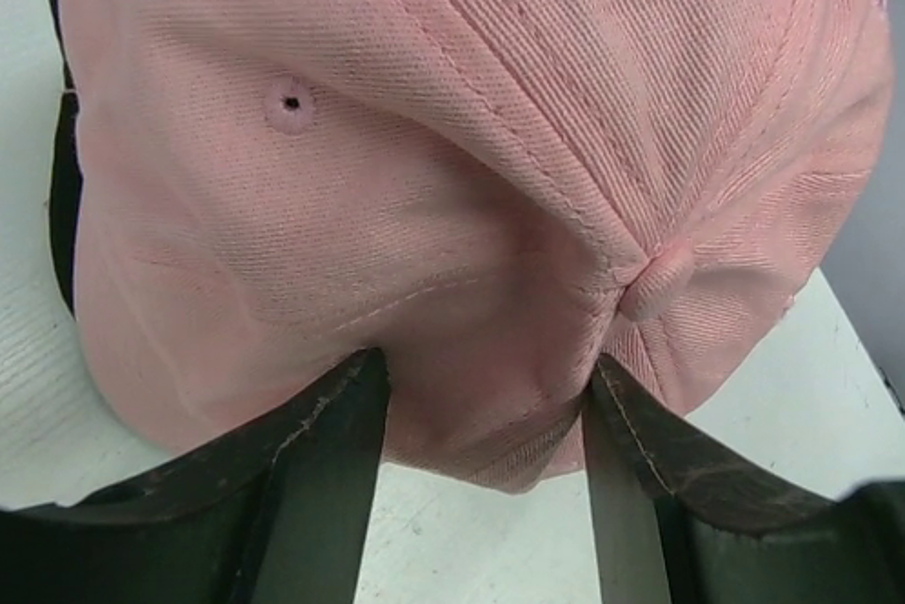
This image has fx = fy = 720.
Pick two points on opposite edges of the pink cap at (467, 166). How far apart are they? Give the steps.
True size ≈ 16.5 cm
Endpoints: (82, 166), (871, 166)
Size in pixels = 871 − 82 = 789 px
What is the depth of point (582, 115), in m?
0.098
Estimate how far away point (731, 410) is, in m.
0.454
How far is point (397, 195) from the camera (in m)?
0.116
